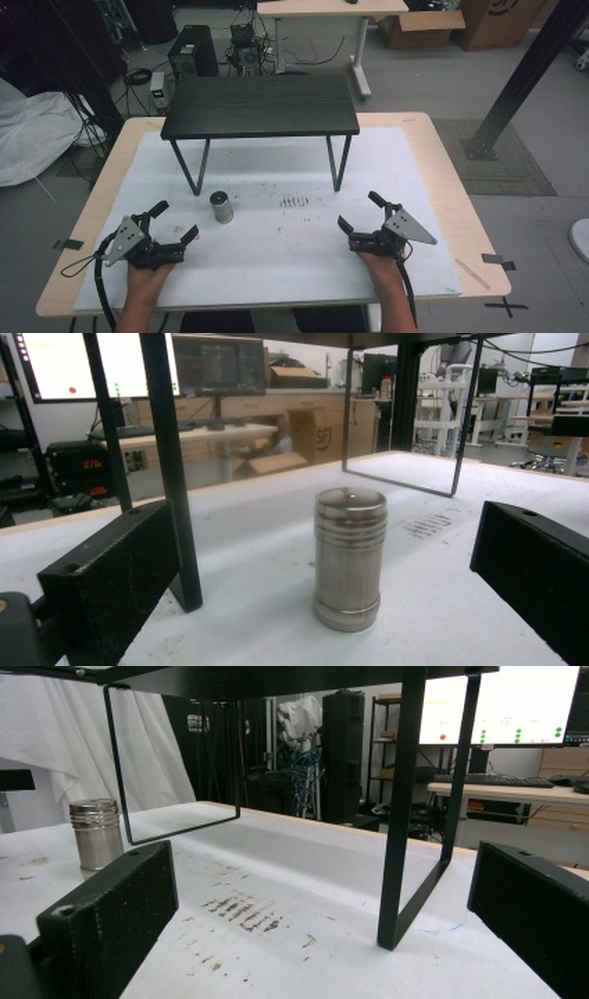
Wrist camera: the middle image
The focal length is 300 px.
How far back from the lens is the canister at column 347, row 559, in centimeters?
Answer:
16.4 cm
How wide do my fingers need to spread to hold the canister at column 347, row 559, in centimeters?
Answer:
3.8 cm
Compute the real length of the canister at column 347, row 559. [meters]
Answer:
0.086 m
